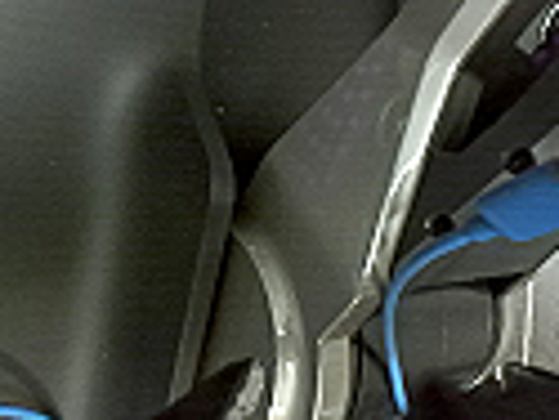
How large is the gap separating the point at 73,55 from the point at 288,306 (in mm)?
125

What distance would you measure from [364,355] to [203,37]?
180 mm

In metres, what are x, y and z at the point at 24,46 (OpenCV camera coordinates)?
(-0.090, -0.058, 0.148)

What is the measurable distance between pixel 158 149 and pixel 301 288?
8.2 cm

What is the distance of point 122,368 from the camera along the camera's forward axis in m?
0.178

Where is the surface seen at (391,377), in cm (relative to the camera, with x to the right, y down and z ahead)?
(4.5, 6.8, 15.7)

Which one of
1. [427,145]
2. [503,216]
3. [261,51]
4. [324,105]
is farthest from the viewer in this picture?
[261,51]

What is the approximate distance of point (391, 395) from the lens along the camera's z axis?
0.163 metres

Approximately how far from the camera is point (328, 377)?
0.143 meters

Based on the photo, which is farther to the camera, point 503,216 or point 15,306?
point 15,306

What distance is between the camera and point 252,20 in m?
0.238

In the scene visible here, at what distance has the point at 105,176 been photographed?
169mm

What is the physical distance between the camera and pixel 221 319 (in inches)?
6.71

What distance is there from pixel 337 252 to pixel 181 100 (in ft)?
0.298

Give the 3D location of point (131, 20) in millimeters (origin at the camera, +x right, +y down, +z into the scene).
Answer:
(-60, -77, 167)

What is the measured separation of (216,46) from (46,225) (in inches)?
5.08

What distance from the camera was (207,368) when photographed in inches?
7.00

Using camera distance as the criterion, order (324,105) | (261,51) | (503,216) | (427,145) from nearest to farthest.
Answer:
(503,216) < (427,145) < (324,105) < (261,51)

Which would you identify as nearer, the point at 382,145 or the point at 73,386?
the point at 382,145

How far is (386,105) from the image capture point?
0.463 ft

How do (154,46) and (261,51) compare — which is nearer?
(154,46)

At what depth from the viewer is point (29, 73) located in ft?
0.493

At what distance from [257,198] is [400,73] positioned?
0.073 metres
